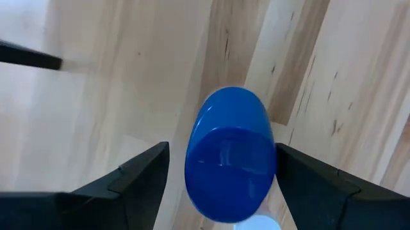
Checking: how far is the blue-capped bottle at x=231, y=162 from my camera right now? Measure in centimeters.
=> around 8.8 cm
